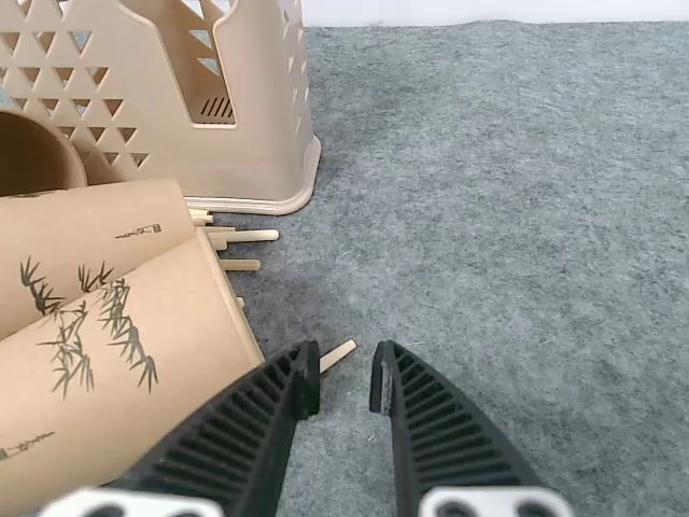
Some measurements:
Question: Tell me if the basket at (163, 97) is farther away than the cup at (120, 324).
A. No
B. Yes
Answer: B

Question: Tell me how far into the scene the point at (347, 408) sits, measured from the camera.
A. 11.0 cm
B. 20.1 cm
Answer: B

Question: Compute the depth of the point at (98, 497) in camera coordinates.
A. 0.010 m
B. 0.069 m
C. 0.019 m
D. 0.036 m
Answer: B

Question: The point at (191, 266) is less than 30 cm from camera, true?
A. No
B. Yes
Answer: B

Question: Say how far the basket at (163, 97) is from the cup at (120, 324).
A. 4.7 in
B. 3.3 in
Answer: A

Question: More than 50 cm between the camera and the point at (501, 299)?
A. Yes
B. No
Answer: B

